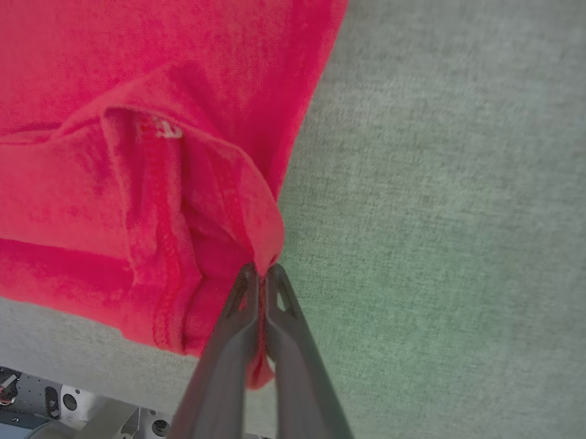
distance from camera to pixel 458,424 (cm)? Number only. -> 11.8
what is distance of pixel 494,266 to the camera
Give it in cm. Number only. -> 9.9
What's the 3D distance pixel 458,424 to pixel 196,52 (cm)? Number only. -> 16.0
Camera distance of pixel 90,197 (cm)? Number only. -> 9.3
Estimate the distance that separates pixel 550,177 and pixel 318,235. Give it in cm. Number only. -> 6.8
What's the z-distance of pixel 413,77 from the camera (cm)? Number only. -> 8.8
